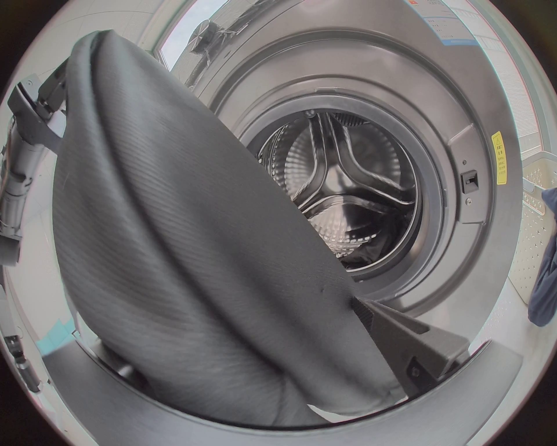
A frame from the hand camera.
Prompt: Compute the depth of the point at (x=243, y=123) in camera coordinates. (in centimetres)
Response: 17.3 centimetres.

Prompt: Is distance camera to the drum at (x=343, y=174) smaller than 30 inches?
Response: Yes.

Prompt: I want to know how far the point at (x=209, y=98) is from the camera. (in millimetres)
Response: 163 millimetres.

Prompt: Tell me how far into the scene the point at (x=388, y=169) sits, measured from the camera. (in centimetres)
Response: 34.2 centimetres.

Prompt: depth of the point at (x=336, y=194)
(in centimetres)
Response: 43.2 centimetres.

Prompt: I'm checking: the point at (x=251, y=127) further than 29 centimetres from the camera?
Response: No.

